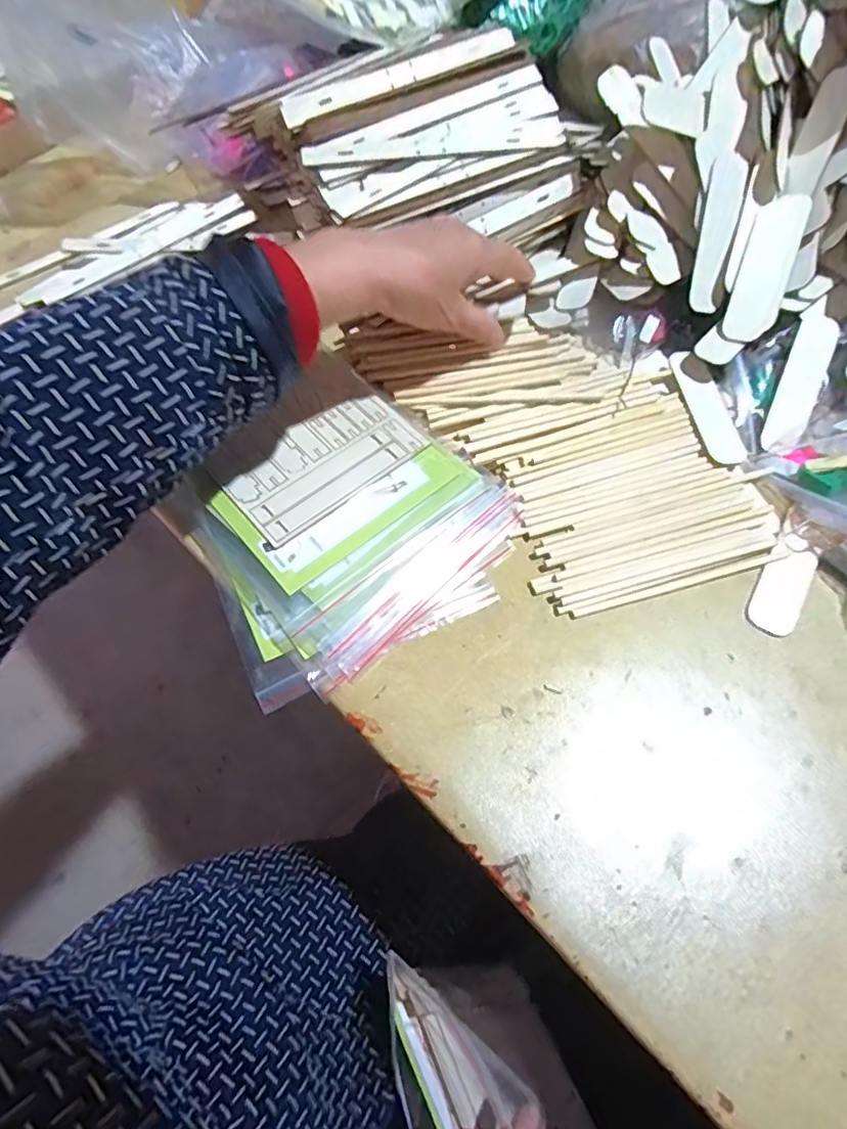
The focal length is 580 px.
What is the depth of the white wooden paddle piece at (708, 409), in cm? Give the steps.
Edges: (681, 352), (733, 468)
Real size ~ 9.4 cm
Size in pixels = sqrt((733 - 681)**2 + (468 - 352)**2) = 127 px
Distance from the camera = focal length * real size / size in pixels = 580 * 9.4 / 127 = 42.9 cm
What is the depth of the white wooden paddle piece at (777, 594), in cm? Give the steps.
Edges: (803, 551), (771, 637)
Real size ~ 5.8 cm
Size in pixels = sqrt((803 - 771)**2 + (637 - 551)**2) = 92 px
Distance from the camera = focal length * real size / size in pixels = 580 * 5.8 / 92 = 36.6 cm
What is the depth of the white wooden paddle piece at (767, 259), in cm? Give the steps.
Edges: (790, 194), (741, 343)
Real size ~ 11.5 cm
Size in pixels = sqrt((790 - 741)**2 + (343 - 194)**2) = 157 px
Distance from the camera = focal length * real size / size in pixels = 580 * 11.5 / 157 = 42.5 cm
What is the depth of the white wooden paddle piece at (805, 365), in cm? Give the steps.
Edges: (828, 297), (775, 453)
Real size ~ 11.9 cm
Size in pixels = sqrt((828 - 775)**2 + (453 - 297)**2) = 165 px
Distance from the camera = focal length * real size / size in pixels = 580 * 11.9 / 165 = 41.8 cm
